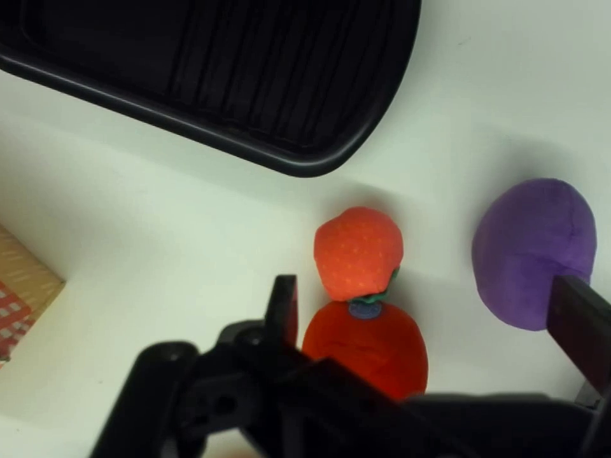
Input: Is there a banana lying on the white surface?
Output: No, there is no banana in view.
Input: How far into the scene is the purple plush at (529,251), counting from the camera? [m]
Output: 0.216m
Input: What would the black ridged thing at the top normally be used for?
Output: It looks like a tray or pan, normally used for holding or cooking food.
Input: Of the smaller orange-red plush at (358,251) and point (564,345), which one is farther from the camera?
Output: The smaller orange-red plush at (358,251)
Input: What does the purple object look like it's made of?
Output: It seems to be made of soft, stuffed fabric.
Input: Camera-to-red plush at (375,346) range? [m]
Output: 0.257m
